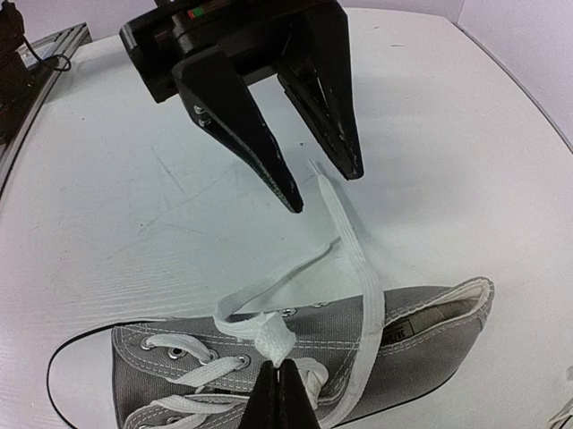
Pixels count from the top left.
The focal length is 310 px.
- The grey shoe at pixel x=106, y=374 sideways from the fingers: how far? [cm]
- Measured left/right from the fingertips, the grey shoe at pixel x=106, y=374 sits 9.1 cm to the left.
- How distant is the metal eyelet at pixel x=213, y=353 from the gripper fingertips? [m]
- The gap between the jaw tips and the metal eyelet at pixel x=213, y=353 is about 0.056 m.
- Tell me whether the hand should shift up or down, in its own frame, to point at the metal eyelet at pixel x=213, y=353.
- To aim directly at the metal eyelet at pixel x=213, y=353, the end effector must shift, in its own frame, down.
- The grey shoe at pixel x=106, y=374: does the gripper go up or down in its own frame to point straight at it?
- In the gripper's own frame, the vertical direction toward the grey shoe at pixel x=106, y=374 is down.
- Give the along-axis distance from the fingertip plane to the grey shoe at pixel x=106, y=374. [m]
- The along-axis distance from the fingertips to the grey shoe at pixel x=106, y=374 works out to 0.015 m.
